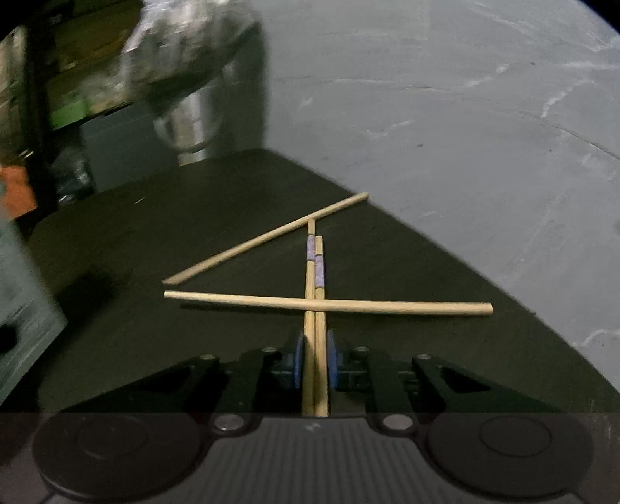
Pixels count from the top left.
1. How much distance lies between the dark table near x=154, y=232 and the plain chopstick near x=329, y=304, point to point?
The distance separating the dark table near x=154, y=232 and the plain chopstick near x=329, y=304 is roughly 22.4cm.
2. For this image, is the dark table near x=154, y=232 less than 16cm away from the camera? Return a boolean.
false
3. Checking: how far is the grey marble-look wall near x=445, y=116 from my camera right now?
The depth of the grey marble-look wall near x=445, y=116 is 21.3cm.
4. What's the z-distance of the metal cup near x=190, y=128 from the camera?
Measured from the camera, the metal cup near x=190, y=128 is 64.8cm away.
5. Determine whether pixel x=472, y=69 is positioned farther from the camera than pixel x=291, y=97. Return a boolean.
false
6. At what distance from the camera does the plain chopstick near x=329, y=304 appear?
The z-distance from the camera to the plain chopstick near x=329, y=304 is 18.9cm.
